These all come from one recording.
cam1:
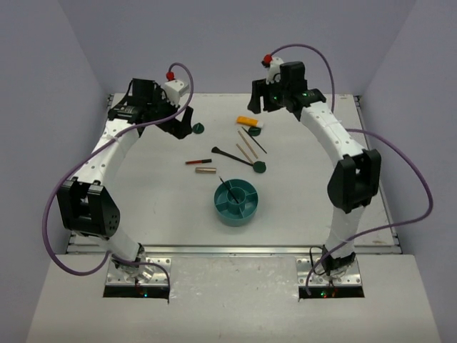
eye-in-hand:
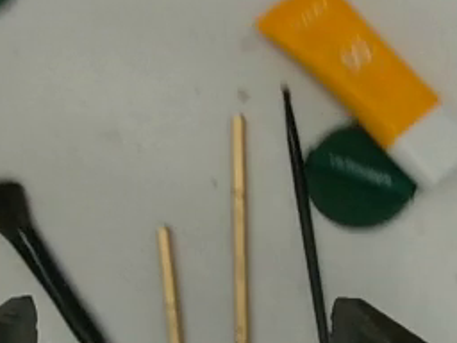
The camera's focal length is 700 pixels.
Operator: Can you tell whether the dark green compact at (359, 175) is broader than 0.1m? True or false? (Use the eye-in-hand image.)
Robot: false
